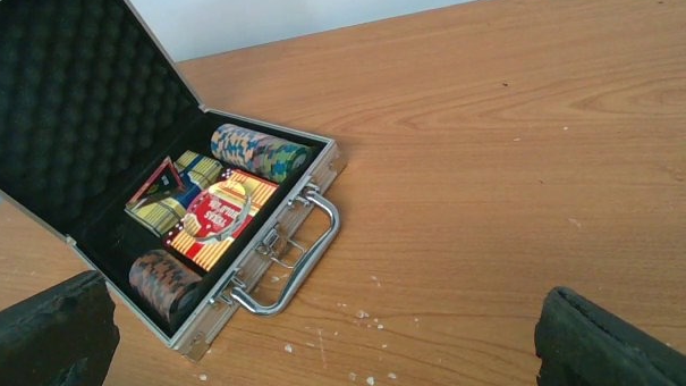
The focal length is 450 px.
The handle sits 252 mm from the gripper's fingertips.
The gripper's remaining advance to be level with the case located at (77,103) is 328 mm.
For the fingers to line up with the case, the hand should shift 246 mm to the left.
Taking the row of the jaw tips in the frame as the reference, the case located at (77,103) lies above it.
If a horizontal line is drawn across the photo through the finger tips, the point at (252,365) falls below it.
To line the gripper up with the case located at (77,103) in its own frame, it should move 246 mm to the left and 89 mm down.
